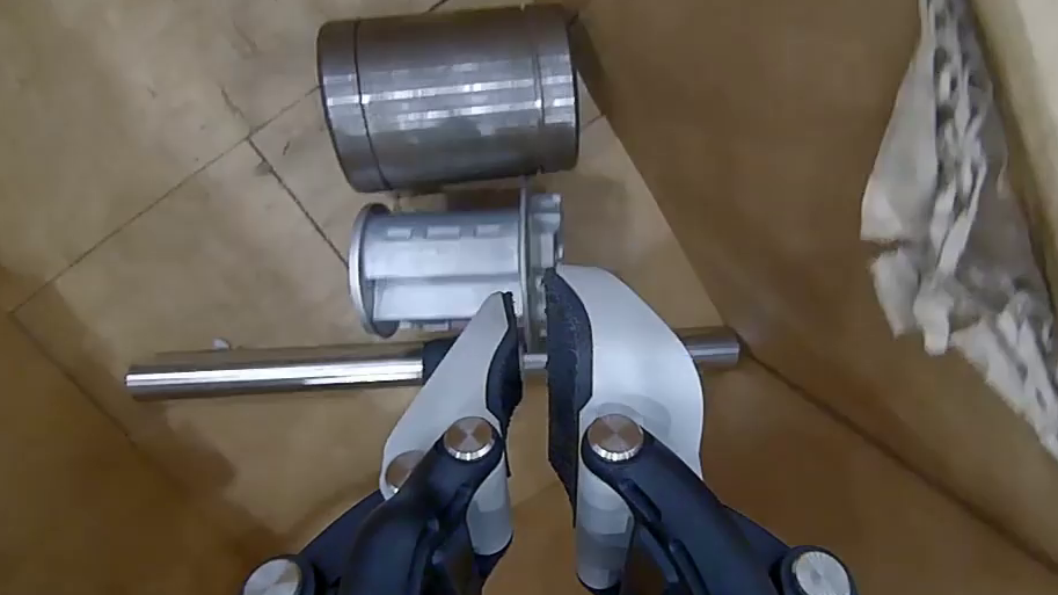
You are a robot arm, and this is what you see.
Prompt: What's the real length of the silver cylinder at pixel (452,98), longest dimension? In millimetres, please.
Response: 67 millimetres

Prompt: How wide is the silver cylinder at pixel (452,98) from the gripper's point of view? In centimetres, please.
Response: 4.7 centimetres

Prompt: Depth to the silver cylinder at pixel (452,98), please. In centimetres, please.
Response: 15.2 centimetres

